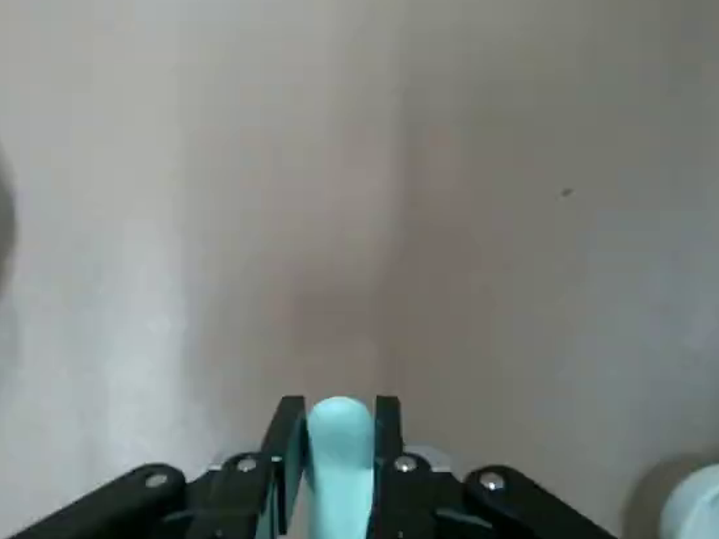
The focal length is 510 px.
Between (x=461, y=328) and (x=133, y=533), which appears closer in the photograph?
(x=133, y=533)

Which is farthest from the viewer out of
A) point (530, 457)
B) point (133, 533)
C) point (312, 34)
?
point (530, 457)

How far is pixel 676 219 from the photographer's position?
0.278m

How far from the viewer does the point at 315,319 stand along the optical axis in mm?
266

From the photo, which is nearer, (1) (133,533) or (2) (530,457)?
(1) (133,533)

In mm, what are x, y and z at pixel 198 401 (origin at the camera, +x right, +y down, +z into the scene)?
(-82, 68, 263)

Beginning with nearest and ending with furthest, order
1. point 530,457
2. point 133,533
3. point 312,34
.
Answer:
point 133,533
point 312,34
point 530,457

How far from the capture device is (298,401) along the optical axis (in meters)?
0.146

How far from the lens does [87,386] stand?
0.259m

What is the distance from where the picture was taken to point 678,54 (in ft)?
0.894

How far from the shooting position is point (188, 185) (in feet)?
0.843

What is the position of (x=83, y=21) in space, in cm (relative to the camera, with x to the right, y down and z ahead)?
(-13.6, -12.2, 24.8)

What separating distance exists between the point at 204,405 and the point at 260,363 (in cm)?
3.6

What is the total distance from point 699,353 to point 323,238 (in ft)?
0.727

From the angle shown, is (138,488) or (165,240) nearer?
(138,488)

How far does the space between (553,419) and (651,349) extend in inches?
2.68

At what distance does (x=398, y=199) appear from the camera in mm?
265

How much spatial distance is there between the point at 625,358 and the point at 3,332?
32.6 cm

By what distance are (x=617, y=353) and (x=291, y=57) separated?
0.236m

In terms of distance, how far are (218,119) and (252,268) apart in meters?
0.077

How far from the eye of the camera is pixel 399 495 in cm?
9.8

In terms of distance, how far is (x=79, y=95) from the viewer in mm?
250

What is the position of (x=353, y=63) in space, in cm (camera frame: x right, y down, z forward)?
(-0.3, -10.6, 25.9)
